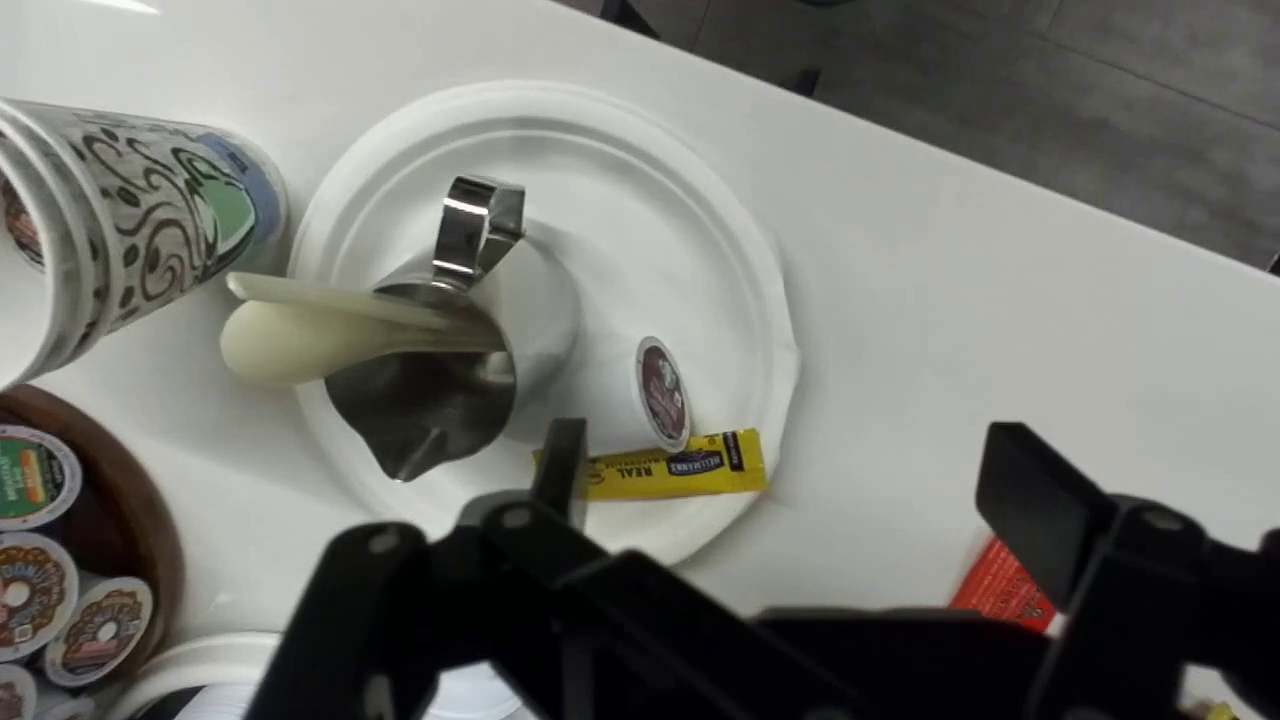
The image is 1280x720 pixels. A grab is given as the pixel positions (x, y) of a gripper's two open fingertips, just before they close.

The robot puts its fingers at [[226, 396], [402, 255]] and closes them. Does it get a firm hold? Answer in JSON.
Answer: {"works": true}

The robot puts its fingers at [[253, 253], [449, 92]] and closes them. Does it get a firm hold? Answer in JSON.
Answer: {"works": false, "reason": "off_balance"}

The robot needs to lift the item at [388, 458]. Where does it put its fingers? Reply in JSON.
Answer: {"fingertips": [[291, 257], [539, 389]]}

